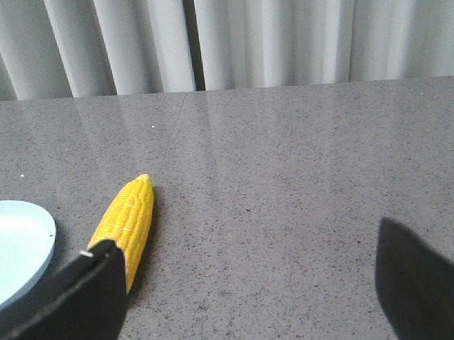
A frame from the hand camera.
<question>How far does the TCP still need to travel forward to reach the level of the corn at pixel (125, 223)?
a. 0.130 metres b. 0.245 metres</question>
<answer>b.</answer>
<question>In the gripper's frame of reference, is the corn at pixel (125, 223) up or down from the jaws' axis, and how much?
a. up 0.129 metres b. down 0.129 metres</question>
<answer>b.</answer>
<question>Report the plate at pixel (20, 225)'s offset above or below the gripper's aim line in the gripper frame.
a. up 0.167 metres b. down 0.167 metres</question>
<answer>b.</answer>
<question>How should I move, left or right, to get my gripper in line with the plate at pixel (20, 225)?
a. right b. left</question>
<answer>b.</answer>
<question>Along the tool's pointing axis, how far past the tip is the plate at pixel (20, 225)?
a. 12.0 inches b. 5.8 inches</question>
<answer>a.</answer>
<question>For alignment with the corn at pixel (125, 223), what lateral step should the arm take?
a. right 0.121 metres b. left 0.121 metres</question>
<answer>b.</answer>
